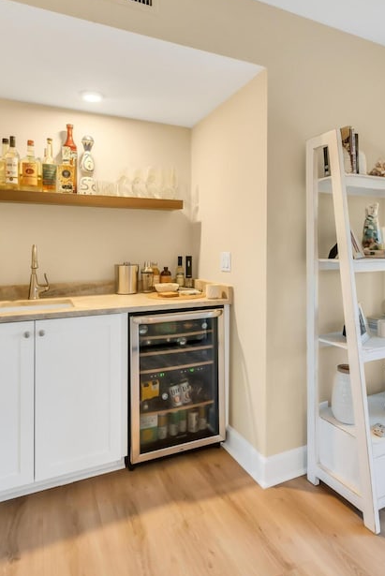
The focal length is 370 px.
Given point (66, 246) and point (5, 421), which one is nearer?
point (5, 421)

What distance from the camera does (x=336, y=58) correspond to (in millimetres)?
2014

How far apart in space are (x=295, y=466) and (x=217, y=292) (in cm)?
105

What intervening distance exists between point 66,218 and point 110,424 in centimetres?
132

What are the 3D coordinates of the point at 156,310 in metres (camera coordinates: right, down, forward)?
(-0.20, 0.12, 2.14)

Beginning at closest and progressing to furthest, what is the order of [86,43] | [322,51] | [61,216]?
[86,43]
[322,51]
[61,216]

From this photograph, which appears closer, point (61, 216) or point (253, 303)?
point (253, 303)

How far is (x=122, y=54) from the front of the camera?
69.2 inches

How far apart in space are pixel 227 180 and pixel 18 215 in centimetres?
134

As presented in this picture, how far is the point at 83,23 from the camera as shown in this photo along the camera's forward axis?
152 centimetres

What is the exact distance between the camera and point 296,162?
6.34 feet

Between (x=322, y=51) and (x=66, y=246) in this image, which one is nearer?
(x=322, y=51)

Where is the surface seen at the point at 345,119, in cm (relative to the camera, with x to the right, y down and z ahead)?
(89, -99, 205)

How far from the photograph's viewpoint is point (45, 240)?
245 centimetres

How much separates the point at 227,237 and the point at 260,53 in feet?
3.35

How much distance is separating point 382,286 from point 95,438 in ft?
6.22

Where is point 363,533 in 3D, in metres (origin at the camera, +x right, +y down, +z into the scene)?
(0.75, 1.06, 1.68)

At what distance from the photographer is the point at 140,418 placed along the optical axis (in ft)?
7.23

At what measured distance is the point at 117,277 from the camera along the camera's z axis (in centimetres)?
259

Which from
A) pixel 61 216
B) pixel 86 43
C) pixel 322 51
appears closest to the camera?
pixel 86 43

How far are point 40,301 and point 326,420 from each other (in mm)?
1778

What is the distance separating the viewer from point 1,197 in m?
2.12

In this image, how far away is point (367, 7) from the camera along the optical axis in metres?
1.82
